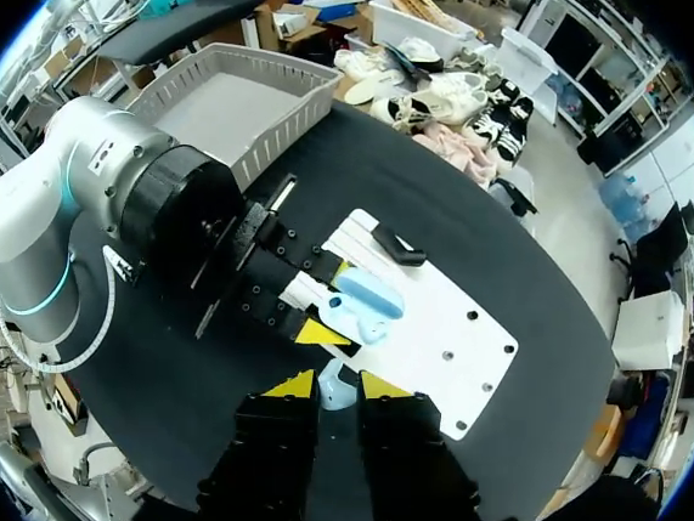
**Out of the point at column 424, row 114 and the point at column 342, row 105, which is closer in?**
Going with the point at column 342, row 105.

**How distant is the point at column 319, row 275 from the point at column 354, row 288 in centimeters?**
approx 2.7 centimetres

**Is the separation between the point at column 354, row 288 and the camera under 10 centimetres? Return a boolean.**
False

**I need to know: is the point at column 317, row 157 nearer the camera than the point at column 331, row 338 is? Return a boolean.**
False

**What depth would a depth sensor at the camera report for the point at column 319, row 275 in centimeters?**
Around 17.0 centimetres.

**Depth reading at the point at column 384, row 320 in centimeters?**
Approximately 16.2 centimetres.

